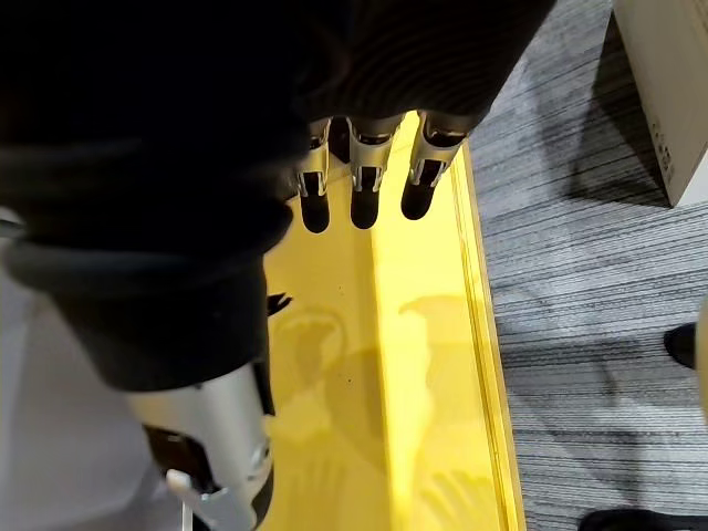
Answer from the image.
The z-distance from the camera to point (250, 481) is 79 millimeters.
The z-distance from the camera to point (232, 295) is 62 millimeters.
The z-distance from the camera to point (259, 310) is 70 millimeters.
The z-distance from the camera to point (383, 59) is 57 millimeters.
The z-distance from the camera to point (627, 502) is 441 millimeters.
